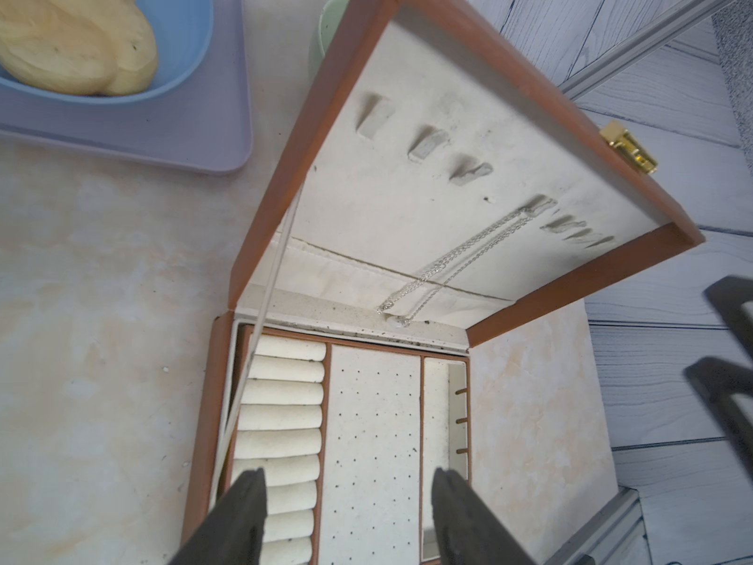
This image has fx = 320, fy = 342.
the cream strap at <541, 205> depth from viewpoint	15.8 centimetres
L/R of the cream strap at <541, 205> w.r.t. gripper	right
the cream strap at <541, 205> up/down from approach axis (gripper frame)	up 5.5 centimetres
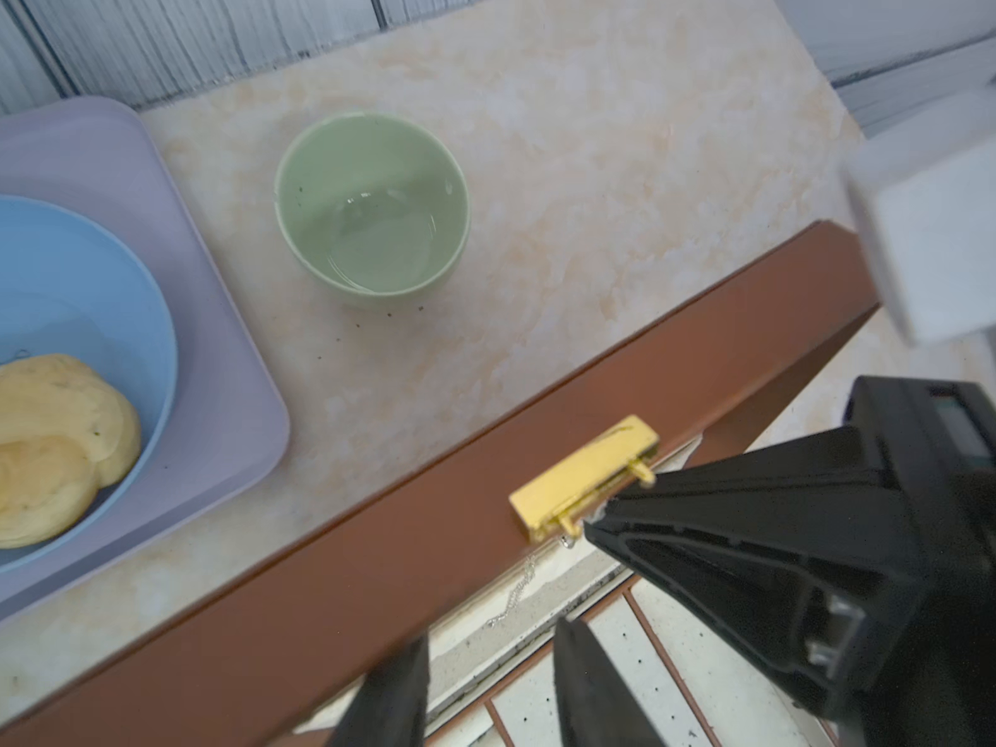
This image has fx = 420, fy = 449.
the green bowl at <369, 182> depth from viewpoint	27.8 centimetres
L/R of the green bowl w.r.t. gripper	left
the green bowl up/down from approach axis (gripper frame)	up 7.4 centimetres
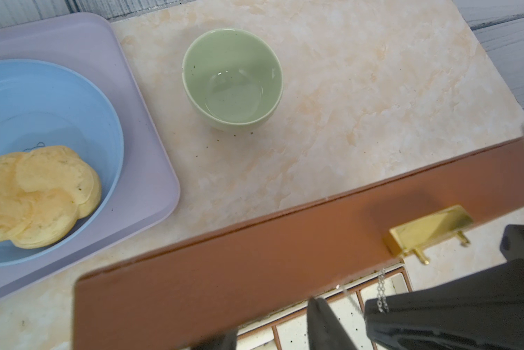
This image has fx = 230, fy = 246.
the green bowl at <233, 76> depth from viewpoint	29.9 centimetres
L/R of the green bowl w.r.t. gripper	left
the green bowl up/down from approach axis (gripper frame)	up 5.1 centimetres
